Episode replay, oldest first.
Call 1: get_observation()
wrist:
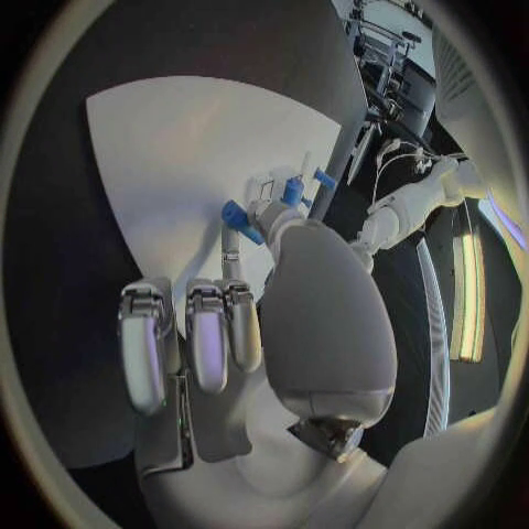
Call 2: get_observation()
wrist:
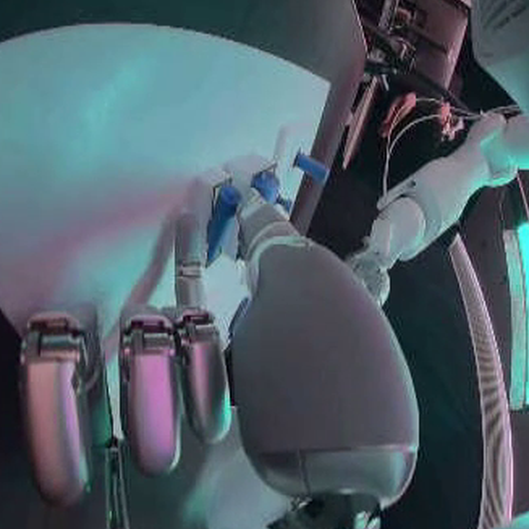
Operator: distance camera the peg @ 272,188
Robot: Relative to the camera, the peg @ 272,188 sits at a depth of 0.154 metres.
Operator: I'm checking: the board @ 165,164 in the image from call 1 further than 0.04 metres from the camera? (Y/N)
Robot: Y
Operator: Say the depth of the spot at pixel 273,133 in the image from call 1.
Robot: The range from the camera to the spot at pixel 273,133 in the image from call 1 is 0.119 metres.
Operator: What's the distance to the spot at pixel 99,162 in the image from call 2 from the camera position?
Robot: The camera's distance to the spot at pixel 99,162 in the image from call 2 comes out to 0.064 metres.
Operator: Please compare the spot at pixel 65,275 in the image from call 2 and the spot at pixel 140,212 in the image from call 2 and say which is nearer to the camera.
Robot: Between the spot at pixel 65,275 in the image from call 2 and the spot at pixel 140,212 in the image from call 2, the one more in the foreground is the spot at pixel 65,275 in the image from call 2.
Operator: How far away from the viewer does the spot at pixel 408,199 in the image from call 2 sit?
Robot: The spot at pixel 408,199 in the image from call 2 sits 0.394 metres from the camera.
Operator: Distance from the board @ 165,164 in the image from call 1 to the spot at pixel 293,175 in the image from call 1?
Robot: The distance separating the spot at pixel 293,175 in the image from call 1 and the board @ 165,164 in the image from call 1 is roughly 0.135 metres.
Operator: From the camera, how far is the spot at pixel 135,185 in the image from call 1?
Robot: Seen from the camera, the spot at pixel 135,185 in the image from call 1 lies at a depth of 0.058 metres.
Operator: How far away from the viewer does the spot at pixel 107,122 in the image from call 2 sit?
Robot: Seen from the camera, the spot at pixel 107,122 in the image from call 2 lies at a depth of 0.060 metres.
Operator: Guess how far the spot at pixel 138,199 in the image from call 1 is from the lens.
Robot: The camera is separated from the spot at pixel 138,199 in the image from call 1 by 0.062 metres.
